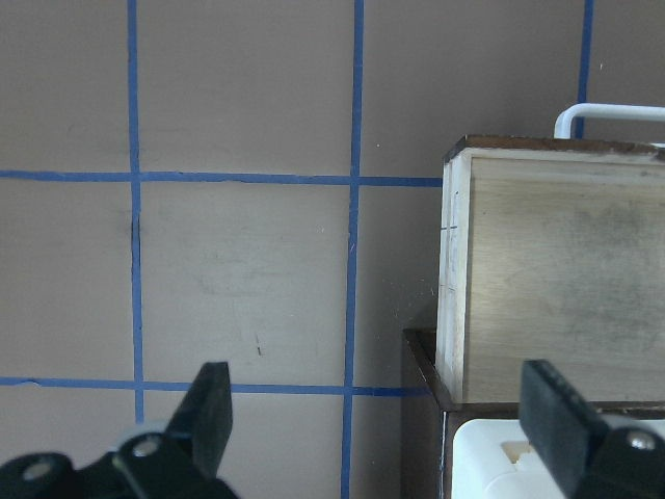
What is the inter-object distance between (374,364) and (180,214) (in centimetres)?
27.2

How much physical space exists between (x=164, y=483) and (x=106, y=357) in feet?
1.734

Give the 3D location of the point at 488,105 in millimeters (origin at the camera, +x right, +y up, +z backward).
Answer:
(158, 152, -518)

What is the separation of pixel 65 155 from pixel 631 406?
0.575 m

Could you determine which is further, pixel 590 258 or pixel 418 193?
pixel 418 193

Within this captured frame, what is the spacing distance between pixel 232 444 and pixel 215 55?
1.418 ft

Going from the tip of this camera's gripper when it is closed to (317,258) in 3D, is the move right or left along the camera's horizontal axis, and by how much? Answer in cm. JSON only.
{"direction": "left", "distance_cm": 3.7}

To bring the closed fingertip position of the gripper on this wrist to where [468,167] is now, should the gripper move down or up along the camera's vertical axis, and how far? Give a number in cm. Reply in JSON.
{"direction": "up", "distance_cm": 9.9}

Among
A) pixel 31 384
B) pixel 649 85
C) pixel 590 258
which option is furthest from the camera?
pixel 31 384

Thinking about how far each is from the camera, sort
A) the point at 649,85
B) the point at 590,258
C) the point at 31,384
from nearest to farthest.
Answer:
the point at 590,258
the point at 649,85
the point at 31,384

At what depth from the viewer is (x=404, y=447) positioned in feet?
1.699

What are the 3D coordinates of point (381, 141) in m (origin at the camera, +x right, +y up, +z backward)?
(0.044, 0.114, -0.523)

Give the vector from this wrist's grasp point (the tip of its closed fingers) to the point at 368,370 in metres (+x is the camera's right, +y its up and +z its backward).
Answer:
(0.019, -0.100, -0.389)

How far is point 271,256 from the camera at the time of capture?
536 mm

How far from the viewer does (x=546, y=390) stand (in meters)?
0.123

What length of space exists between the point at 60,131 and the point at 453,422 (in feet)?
1.613

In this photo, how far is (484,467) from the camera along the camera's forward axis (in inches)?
11.16

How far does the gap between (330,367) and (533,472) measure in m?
0.303

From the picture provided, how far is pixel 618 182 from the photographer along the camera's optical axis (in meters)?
0.414

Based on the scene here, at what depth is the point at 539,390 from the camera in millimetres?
127

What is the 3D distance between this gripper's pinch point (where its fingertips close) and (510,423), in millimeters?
206

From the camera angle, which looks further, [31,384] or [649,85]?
[31,384]

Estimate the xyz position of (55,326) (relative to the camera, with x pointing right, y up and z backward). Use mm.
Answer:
(-321, -89, -545)

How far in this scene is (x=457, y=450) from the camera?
324 mm

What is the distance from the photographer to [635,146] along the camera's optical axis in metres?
0.348

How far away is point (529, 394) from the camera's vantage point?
136mm
